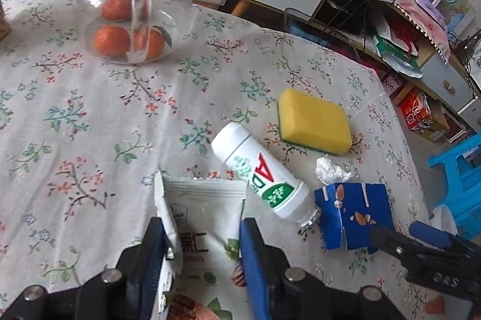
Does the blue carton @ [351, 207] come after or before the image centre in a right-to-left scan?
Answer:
before
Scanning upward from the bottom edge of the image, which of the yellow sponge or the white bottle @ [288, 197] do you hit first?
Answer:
the white bottle
